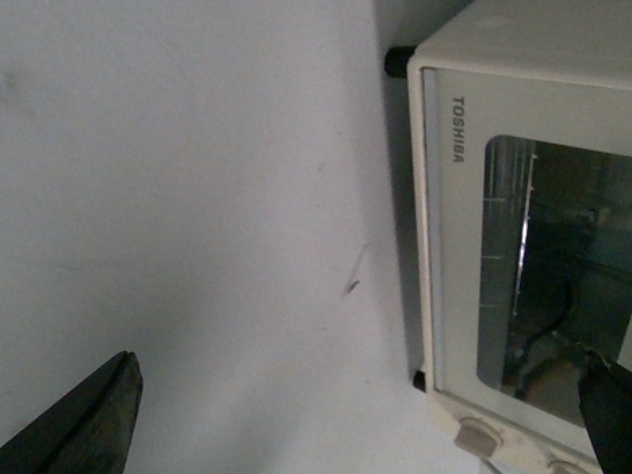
distance camera to point x=344, y=12 = 26.7 centimeters
extra camera distance point x=428, y=46 compared to point x=232, y=11 = 6.6 centimeters
distance from camera to point x=299, y=299 = 30.2 centimeters
point x=14, y=12 distance from lens = 14.5 centimeters
measured depth of point x=589, y=121 = 24.4 centimeters
distance from camera to point x=102, y=450 = 8.2 centimeters
